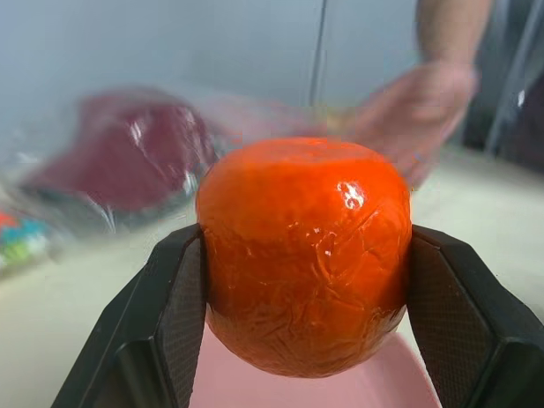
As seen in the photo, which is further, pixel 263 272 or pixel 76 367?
pixel 263 272

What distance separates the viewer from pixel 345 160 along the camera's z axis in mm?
83

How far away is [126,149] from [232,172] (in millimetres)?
317

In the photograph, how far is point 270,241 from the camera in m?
0.076

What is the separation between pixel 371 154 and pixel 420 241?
0.025 meters

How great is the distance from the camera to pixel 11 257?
0.269 metres

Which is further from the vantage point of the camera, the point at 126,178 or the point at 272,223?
the point at 126,178

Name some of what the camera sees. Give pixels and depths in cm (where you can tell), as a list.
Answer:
- fruit [304, 254]: 7.5 cm
- plate [315, 394]

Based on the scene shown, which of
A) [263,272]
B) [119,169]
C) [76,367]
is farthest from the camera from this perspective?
[119,169]

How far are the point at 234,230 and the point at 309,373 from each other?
0.042m

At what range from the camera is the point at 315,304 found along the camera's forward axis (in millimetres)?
78

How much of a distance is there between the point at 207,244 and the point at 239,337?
0.082ft

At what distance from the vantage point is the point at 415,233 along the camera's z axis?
0.088m

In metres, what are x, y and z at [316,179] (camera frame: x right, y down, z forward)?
(0.010, -0.005, 0.078)

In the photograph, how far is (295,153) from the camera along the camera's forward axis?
88 millimetres

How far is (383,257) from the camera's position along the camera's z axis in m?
0.081

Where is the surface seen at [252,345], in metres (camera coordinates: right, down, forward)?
(-0.005, 0.036, 0.087)

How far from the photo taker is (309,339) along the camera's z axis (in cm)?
8.0
